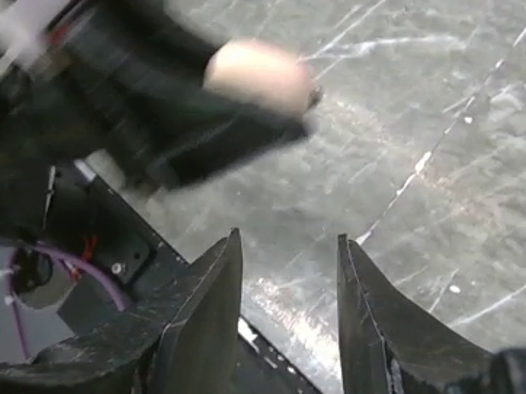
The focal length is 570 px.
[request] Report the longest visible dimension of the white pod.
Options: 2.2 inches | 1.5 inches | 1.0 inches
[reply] 2.2 inches
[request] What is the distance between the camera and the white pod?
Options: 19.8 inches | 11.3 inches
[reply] 11.3 inches
